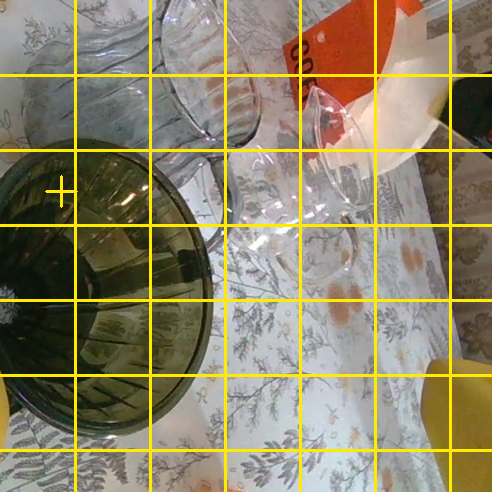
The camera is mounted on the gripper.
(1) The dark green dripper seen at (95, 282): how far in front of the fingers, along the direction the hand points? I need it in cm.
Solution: About 12.7 cm
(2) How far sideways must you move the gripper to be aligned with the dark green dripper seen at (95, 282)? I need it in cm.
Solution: Left: 5.3 cm
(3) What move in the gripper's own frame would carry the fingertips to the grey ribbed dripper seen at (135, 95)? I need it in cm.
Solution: Left: 3.4 cm, up: 1.1 cm, forward: 15.9 cm
